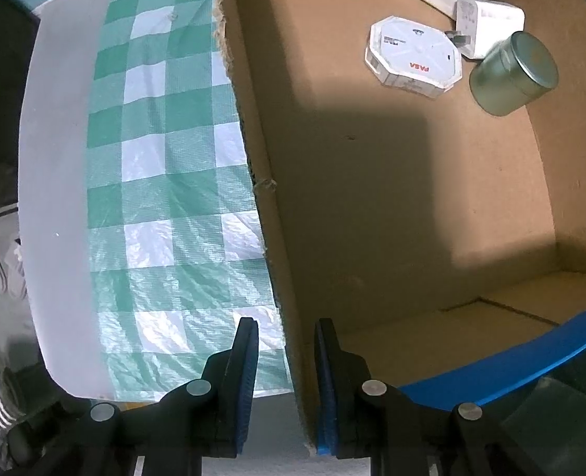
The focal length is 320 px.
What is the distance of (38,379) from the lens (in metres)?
0.62

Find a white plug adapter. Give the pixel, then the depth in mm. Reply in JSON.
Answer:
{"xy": [488, 23], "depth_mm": 154}

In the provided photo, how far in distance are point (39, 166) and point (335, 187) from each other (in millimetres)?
228

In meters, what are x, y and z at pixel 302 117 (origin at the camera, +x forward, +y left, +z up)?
(0.192, -0.006, 0.076)

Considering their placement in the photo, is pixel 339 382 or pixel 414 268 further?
pixel 414 268

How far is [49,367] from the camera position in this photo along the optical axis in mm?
191

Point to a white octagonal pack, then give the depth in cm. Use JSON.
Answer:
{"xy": [415, 57], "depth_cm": 17.3}

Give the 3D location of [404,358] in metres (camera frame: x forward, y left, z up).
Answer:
(0.135, -0.052, -0.056)

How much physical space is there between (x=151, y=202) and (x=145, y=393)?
13.5 cm

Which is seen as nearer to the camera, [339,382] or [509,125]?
[339,382]

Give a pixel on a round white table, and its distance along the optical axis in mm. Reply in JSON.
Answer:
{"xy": [50, 154], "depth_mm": 191}

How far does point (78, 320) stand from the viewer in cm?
19.1

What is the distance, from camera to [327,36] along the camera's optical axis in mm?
193

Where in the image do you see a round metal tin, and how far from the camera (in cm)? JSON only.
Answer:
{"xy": [514, 73], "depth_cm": 14.2}

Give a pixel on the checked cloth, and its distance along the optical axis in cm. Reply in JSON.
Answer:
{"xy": [170, 154], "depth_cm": 19.2}

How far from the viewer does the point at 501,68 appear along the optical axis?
0.15 meters

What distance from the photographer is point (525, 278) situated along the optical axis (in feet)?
0.64

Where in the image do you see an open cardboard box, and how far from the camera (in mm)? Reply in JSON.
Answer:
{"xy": [389, 206], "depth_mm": 193}

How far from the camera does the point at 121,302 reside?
0.19 m

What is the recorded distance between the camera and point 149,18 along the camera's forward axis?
0.19 m

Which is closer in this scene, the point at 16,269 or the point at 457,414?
the point at 457,414

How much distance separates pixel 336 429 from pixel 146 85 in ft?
0.76

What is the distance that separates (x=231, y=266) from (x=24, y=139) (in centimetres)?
21.6
